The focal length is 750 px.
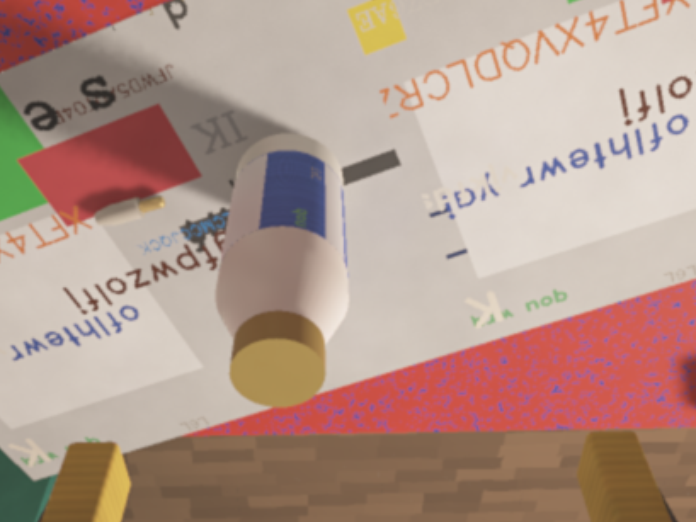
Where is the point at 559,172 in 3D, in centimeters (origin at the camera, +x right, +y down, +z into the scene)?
(9.4, -3.9, 33.2)

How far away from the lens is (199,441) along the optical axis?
5.019 feet

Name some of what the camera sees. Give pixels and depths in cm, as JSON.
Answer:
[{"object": "plug", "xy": [128, 211], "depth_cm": 32.7}, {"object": "bottle", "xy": [283, 269], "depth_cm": 24.6}]

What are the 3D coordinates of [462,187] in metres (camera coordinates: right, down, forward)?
(0.051, -0.033, 0.335)

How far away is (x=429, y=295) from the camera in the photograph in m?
0.37

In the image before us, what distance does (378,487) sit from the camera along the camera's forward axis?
163.8cm

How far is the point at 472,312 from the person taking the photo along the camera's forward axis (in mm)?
379

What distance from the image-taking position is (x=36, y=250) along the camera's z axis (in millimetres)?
348

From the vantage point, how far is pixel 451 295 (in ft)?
1.22

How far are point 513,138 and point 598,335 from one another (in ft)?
0.43

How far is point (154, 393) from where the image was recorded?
0.41 meters

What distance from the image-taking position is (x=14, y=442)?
427 mm
